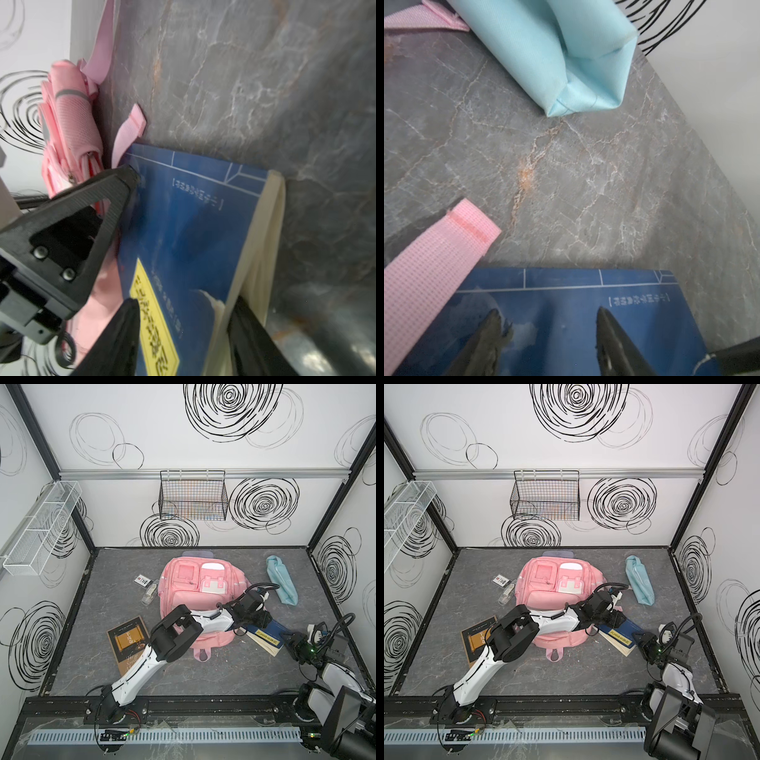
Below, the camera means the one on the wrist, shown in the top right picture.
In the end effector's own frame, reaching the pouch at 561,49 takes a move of 0.01 m right, 0.10 m up and 0.11 m forward.
